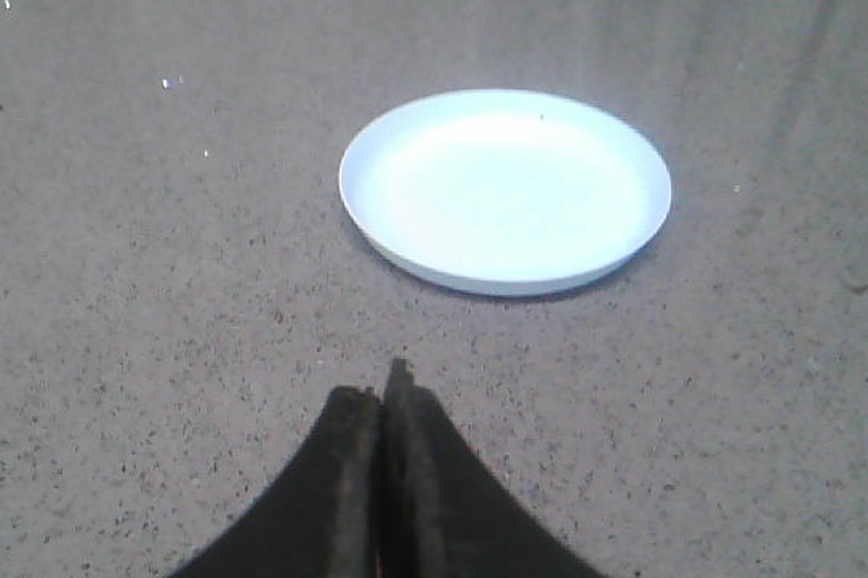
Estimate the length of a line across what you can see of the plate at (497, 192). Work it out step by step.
Physical size ≈ 17.9 cm
Edge pixels: (341, 192), (670, 192)
Size in pixels = 670 - 341 = 329 px
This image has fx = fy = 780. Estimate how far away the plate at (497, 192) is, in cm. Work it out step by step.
Distance = focal length * physical size / size in pixels = 780 * 17.9 / 329 = 42.4 cm
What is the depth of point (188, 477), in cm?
32.3
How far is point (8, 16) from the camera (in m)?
0.676
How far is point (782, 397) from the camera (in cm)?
34.4
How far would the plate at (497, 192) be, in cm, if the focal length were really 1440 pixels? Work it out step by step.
Distance = focal length * physical size / size in pixels = 1440 * 17.9 / 329 = 78.3 cm
